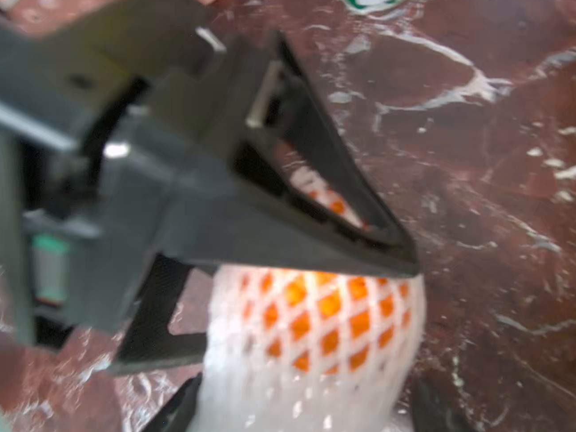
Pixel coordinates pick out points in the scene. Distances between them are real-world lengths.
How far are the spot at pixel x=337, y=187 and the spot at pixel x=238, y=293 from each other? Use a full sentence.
The distance from the spot at pixel x=337, y=187 to the spot at pixel x=238, y=293 is 0.043 m.
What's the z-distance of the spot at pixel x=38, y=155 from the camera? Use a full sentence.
From the lens, the spot at pixel x=38, y=155 is about 0.049 m away.
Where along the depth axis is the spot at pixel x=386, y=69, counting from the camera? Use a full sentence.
Seen from the camera, the spot at pixel x=386, y=69 lies at a depth of 0.170 m.
